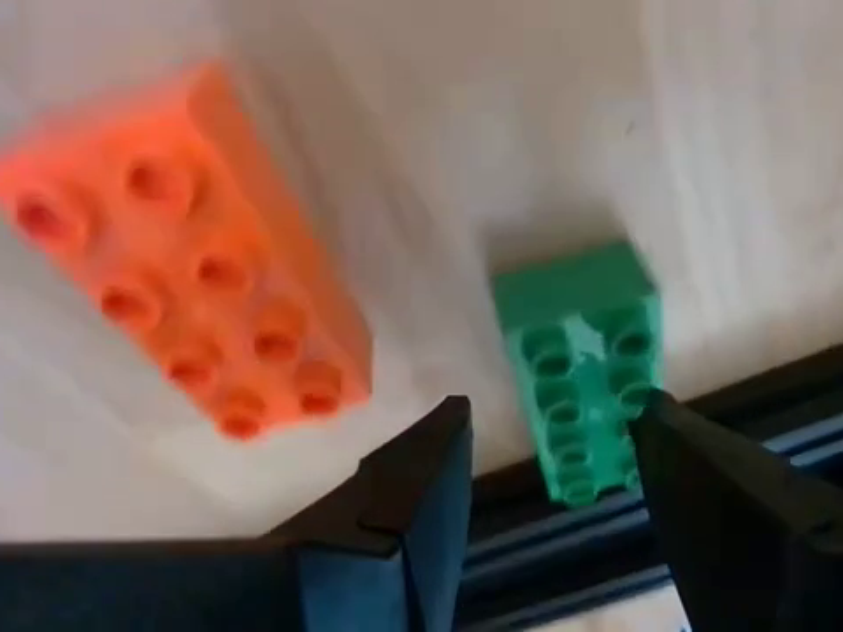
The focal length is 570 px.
- In a Ken Burns effect going from the green block seen at (582,359) to the longer orange block seen at (180,246), does the view drift right or left?
= left
- Rotate the picture so its left edge becomes the top. Is the longer orange block seen at (180,246) now above or below the green block seen at (582,359)?
= above
